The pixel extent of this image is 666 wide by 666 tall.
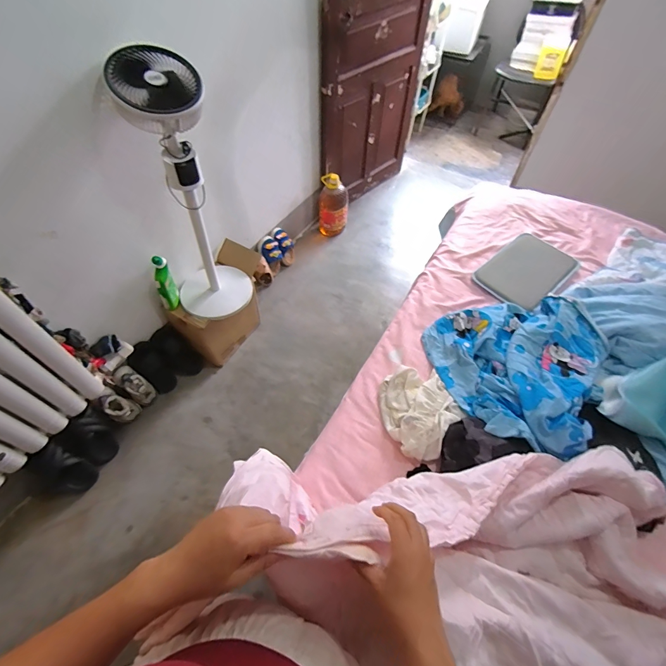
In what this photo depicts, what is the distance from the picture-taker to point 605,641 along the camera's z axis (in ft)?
2.133

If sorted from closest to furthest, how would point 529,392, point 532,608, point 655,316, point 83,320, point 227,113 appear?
point 532,608 → point 529,392 → point 655,316 → point 83,320 → point 227,113

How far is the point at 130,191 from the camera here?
3.655 feet

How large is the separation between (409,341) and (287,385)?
0.719 meters

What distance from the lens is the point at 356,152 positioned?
2.229m

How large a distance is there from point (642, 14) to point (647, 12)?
0.015 m

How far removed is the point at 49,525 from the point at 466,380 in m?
1.472

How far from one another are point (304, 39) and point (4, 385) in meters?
1.731

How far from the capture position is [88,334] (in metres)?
1.229

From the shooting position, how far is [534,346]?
1000 mm

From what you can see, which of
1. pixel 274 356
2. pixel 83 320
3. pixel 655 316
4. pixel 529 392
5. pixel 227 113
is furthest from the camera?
pixel 274 356

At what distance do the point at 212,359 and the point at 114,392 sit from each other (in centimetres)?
38.9

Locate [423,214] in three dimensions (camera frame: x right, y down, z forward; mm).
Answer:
(672, -880, 2672)

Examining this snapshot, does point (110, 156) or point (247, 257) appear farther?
point (247, 257)

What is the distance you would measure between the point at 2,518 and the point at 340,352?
140.1 centimetres

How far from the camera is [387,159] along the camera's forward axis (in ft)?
8.323

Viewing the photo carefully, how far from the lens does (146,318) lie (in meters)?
1.413

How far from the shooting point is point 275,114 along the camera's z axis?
1.657 metres

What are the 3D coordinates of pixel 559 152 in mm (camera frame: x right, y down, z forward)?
(1345, -1074, 2130)

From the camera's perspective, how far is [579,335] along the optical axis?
99.8cm

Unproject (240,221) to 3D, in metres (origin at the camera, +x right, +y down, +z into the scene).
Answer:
(-0.444, -0.532, 1.717)

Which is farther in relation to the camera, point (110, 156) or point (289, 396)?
point (289, 396)

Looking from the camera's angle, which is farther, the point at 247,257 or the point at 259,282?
the point at 259,282
